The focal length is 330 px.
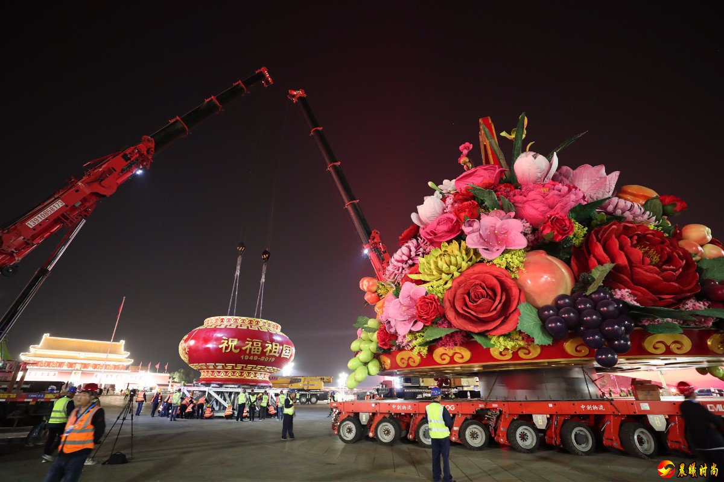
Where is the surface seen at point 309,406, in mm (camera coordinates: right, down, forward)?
(-5967, 18718, 37625)

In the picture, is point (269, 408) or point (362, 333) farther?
point (269, 408)

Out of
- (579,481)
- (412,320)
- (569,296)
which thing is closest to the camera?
(569,296)

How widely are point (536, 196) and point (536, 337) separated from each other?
1.41m

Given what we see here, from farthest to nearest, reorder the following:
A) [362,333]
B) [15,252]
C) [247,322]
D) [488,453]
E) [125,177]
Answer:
[247,322] → [125,177] → [15,252] → [488,453] → [362,333]

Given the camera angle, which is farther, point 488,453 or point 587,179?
point 488,453

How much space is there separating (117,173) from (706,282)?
66.6ft

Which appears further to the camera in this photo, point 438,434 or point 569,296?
point 438,434

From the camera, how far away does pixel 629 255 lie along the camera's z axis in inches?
120

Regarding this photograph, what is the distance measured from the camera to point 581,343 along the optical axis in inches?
127

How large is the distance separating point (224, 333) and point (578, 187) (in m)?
19.1

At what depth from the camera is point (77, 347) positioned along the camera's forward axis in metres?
52.4

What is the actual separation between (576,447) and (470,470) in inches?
125

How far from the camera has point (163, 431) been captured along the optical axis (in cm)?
1395

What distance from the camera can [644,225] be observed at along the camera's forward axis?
11.0 feet

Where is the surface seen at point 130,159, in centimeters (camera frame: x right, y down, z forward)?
(-1167, -408, 1675)

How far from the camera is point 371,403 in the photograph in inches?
423

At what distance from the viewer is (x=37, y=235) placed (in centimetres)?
1362

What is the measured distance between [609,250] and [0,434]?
18.1m

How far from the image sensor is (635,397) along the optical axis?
8656 mm

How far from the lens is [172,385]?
931 inches

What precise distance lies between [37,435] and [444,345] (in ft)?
47.4

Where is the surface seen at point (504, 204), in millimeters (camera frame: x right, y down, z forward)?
(1500, -384, 3500)
